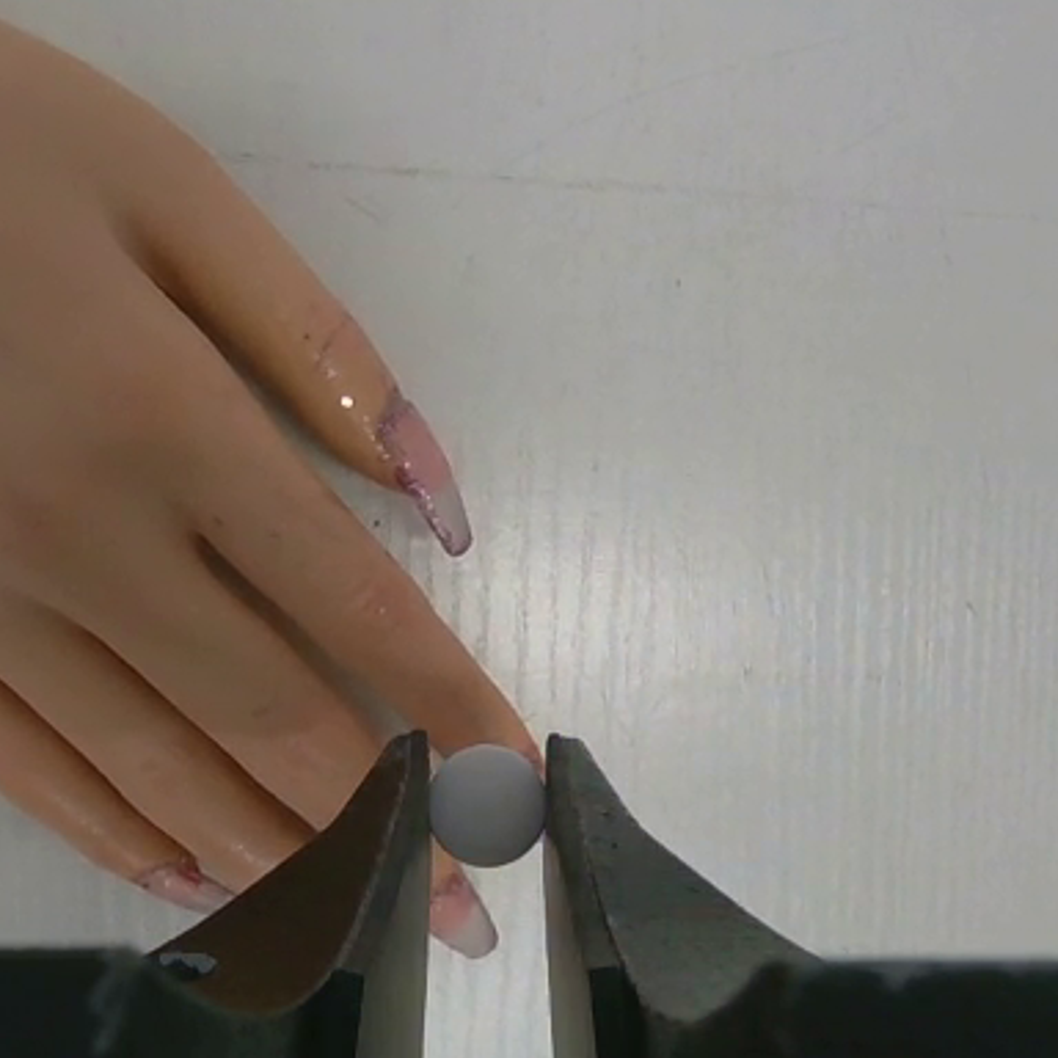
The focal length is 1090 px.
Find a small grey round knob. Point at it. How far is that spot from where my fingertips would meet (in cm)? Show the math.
Where the fingertips would meet: pixel (489, 761), depth: about 14.9 cm
Small grey round knob: pixel (486, 792), depth: about 13.3 cm
Forward = object depth - fingertip depth = 13.3 - 14.9 = -1.6 cm
Right of the fingertips: about 0.0 cm
Down from the fingertips: about 0.2 cm
Straight-line distance = sqrt(forward^2 + right^2 + down^2) = sqrt((-1.6)^2 + 0.0^2 + 0.2^2) = 1.6 cm
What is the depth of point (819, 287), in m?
0.193
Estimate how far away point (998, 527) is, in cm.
20.9
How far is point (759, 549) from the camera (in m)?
0.198
